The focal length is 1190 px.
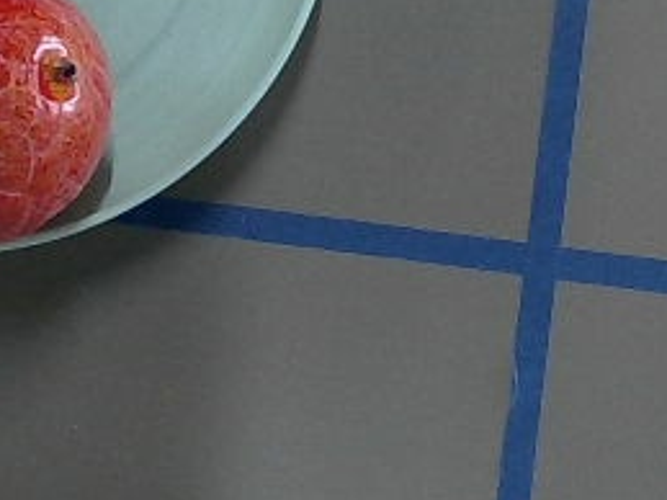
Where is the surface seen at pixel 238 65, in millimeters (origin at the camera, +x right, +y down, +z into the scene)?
(-29, -56, 357)

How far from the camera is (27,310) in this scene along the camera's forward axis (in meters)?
0.371

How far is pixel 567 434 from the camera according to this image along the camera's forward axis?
384 mm

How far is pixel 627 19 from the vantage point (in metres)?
0.383

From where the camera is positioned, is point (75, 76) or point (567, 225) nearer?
point (75, 76)

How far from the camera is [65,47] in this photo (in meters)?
0.307

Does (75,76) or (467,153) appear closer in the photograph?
(75,76)

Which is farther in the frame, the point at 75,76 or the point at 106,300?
the point at 106,300

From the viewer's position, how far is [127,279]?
0.374 metres

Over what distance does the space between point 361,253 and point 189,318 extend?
0.058 metres

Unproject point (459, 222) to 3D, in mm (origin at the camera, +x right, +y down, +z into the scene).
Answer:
(39, -9, 380)

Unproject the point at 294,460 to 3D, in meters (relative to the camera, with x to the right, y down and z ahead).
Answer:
(-0.013, 0.065, 0.378)

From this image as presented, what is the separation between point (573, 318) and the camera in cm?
38.3

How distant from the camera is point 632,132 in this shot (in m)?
0.384

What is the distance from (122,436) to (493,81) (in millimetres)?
162

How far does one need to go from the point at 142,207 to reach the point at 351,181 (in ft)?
0.218

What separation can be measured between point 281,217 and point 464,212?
57mm

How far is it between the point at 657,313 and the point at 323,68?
0.422ft

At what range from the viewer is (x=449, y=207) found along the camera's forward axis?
1.247ft

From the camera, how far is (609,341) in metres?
0.384
